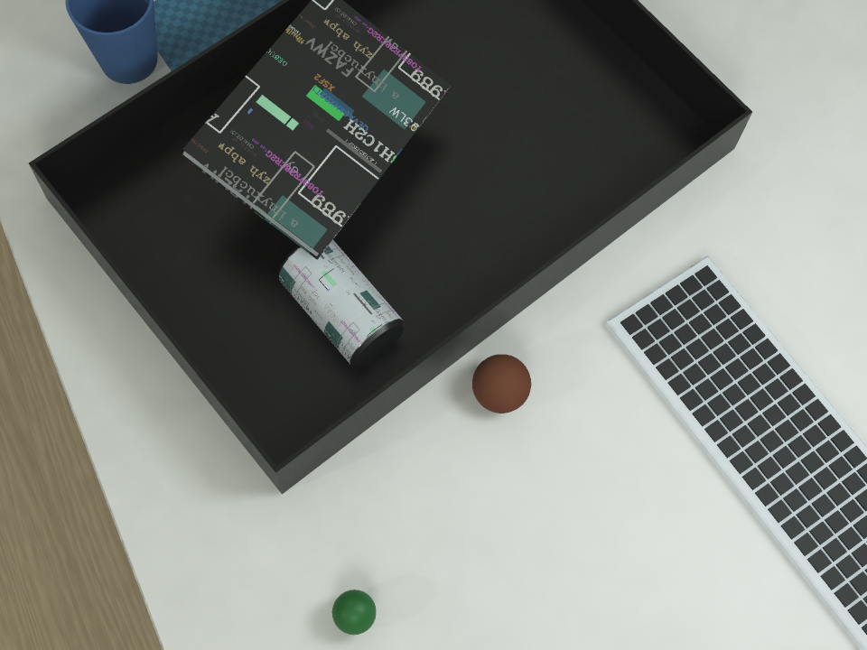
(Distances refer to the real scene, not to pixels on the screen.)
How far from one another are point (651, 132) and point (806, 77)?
0.625 feet

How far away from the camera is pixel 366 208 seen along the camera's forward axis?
1.36 meters

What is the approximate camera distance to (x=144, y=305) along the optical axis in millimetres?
1232

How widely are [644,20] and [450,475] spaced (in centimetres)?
52.2

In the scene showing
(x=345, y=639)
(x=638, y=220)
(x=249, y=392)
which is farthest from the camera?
(x=638, y=220)

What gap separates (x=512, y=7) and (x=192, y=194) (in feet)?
1.35

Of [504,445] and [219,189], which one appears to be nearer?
[504,445]

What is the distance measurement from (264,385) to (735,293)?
0.48 metres

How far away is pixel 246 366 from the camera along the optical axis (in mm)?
1289

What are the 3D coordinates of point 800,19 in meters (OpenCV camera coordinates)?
(0.408, -0.340, 1.467)

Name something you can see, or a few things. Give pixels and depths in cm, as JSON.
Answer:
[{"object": "cup", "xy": [120, 48], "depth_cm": 133.1}, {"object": "ball", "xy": [501, 384], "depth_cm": 123.6}]

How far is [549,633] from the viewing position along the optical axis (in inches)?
47.44

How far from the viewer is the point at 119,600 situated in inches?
74.62

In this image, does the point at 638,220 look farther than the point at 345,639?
Yes

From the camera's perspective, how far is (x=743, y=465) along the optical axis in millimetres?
1253

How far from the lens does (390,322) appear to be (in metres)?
1.25

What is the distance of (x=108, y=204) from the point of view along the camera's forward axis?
135.0 cm

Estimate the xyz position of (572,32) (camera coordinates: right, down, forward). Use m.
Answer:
(0.152, -0.322, 1.447)
